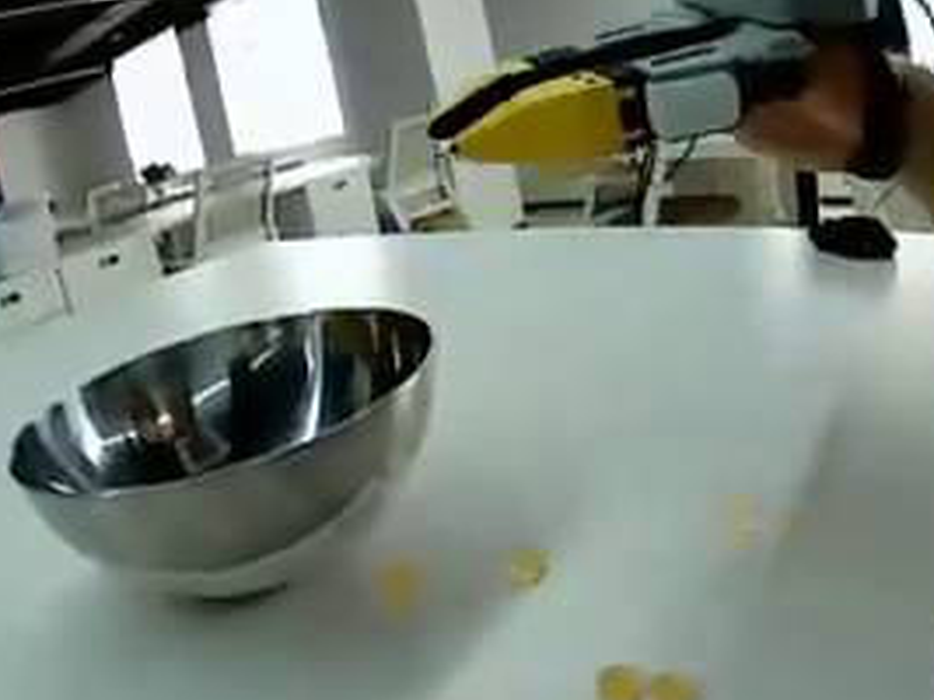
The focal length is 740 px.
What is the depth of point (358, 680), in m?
0.26
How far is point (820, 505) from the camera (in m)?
0.29
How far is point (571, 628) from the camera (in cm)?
26.1
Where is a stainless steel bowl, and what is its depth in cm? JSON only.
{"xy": [187, 435], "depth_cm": 36.6}
